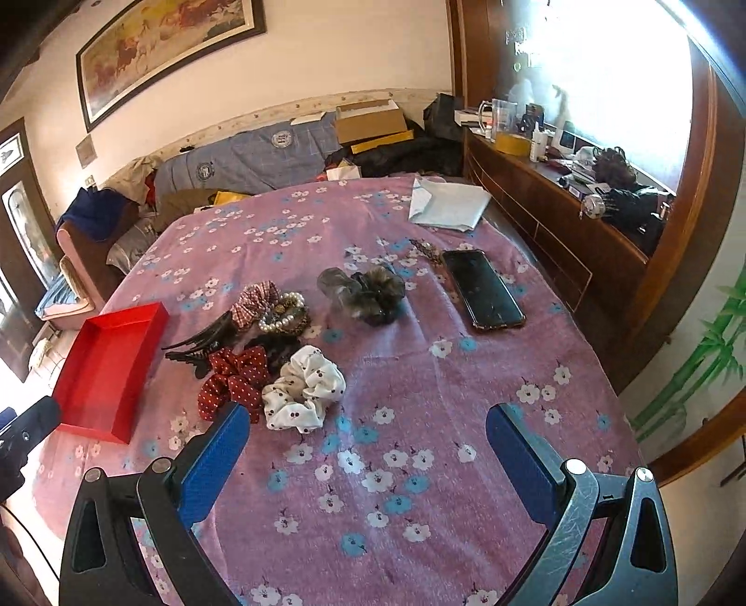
The real-world distance between the wooden cabinet near (560,219) and the grey scrunchie near (364,292) is approximately 46.4 cm.
The grey scrunchie near (364,292) is roughly 8.8 cm across.
The black phone near (485,289) and the white scrunchie near (303,389) sit about 26.3 cm from each other.
Of the wooden cabinet and the black phone, the camera is farther from the wooden cabinet.
